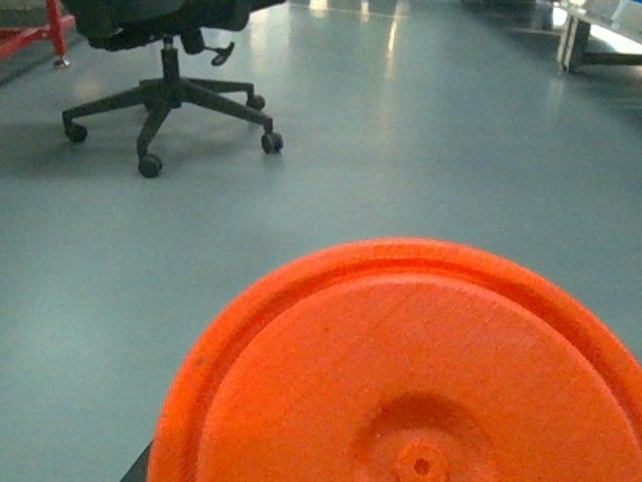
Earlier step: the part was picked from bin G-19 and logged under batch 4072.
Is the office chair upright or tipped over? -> The office chair is upright on its wheels.
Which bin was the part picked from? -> Bin G-19
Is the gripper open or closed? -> I can't tell, because no gripper fingers are clearly visible in the photo.
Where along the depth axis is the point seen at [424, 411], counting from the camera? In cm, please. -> 6.3
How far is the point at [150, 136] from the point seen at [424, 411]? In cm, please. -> 165.4
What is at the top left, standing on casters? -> It is a black swivel office chair.
